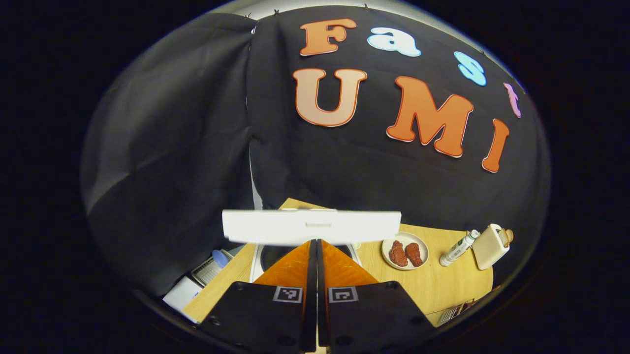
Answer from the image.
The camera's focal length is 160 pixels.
Input: So how far away from us is the spot at pixel [380, 254] in this picture? (Unit: mm) Spell it out.
Output: four hundred fifty-five millimetres
Input: How far off is the spot at pixel [401, 220] from whoever took this picture? (Unit: mm) Spell it out.
Output: six hundred forty-five millimetres
Input: Compare the depth of the spot at pixel [239, 221] and the spot at pixel [214, 169]. Which is farther?
Output: the spot at pixel [214, 169]
